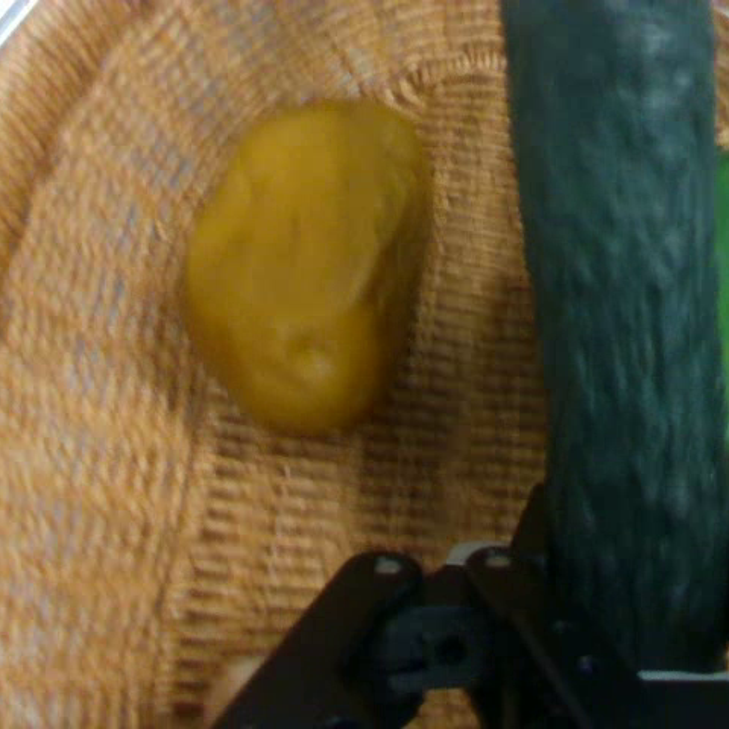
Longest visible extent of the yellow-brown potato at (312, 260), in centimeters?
Roughly 8.2 centimeters at its longest.
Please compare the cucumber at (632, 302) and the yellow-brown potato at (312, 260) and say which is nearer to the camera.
The cucumber, by the look of it.
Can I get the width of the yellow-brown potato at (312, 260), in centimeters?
Around 5.6 centimeters across.
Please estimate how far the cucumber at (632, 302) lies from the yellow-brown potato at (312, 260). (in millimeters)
Approximately 97 millimeters.
